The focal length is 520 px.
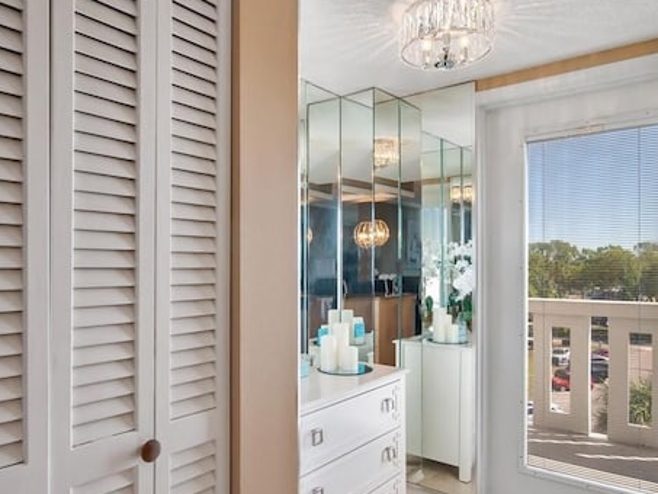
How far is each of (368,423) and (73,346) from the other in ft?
4.58

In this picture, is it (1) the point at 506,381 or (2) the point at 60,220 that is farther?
(1) the point at 506,381

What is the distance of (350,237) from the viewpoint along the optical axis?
8.40 feet

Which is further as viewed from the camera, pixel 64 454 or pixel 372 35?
pixel 372 35

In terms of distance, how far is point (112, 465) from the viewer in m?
1.14

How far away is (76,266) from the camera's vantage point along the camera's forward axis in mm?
1088

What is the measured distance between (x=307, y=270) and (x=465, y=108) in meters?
1.22

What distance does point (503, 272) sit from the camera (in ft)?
8.77

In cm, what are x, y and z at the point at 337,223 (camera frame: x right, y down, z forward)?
(4, -11, 249)

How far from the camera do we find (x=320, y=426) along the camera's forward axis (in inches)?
73.9

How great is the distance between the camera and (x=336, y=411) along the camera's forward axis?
77.6 inches

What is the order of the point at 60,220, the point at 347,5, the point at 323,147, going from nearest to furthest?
the point at 60,220 < the point at 347,5 < the point at 323,147

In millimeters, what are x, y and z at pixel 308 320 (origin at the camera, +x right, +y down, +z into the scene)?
(-96, 336, 2359)

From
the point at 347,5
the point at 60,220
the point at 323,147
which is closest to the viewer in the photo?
the point at 60,220

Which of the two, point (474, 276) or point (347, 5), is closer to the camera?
point (347, 5)

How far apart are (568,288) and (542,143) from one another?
2.33ft

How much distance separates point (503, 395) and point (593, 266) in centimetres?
77

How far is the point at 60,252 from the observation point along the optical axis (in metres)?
1.05

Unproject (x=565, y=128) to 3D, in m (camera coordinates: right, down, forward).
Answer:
(1.11, -0.56, 2.52)

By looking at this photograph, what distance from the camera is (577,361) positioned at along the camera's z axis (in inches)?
97.6

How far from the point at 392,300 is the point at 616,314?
1.03 m

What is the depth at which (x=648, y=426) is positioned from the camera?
7.63 feet

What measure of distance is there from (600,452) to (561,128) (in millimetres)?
1507
